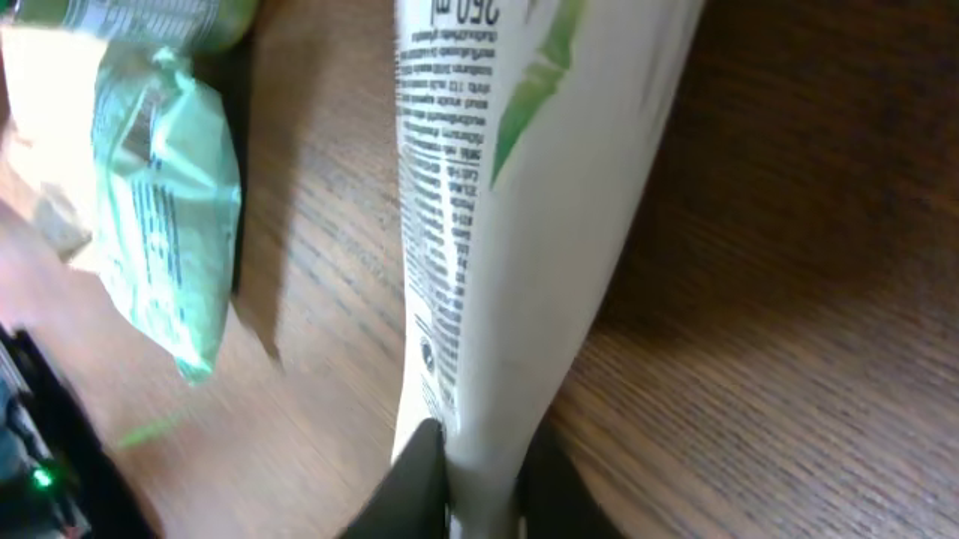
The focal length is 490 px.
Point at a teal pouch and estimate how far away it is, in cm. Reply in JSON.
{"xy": [165, 157], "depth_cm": 16.1}
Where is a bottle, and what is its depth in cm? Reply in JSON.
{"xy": [188, 24], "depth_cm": 14.5}
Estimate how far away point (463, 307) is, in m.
0.07
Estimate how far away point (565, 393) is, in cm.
12.0
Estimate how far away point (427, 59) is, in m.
0.07
